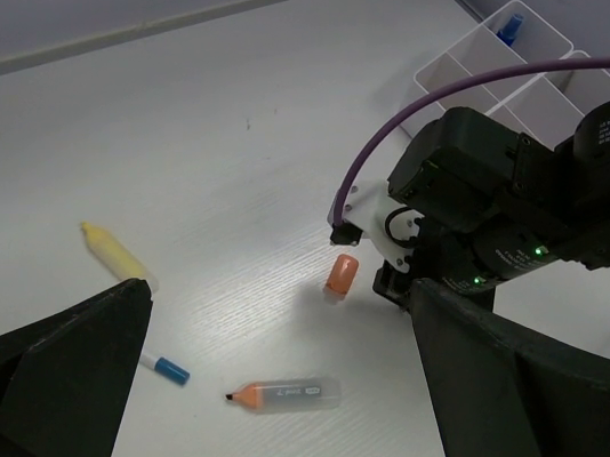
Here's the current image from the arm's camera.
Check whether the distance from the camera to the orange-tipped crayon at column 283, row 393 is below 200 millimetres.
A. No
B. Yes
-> A. No
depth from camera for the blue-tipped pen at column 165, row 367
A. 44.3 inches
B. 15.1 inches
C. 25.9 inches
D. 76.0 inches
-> B. 15.1 inches
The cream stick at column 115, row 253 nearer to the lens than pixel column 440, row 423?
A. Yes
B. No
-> B. No
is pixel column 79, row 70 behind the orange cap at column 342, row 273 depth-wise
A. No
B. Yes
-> B. Yes
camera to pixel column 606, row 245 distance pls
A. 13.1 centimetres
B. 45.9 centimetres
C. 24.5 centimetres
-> C. 24.5 centimetres
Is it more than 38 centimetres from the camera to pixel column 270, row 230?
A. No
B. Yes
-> B. Yes
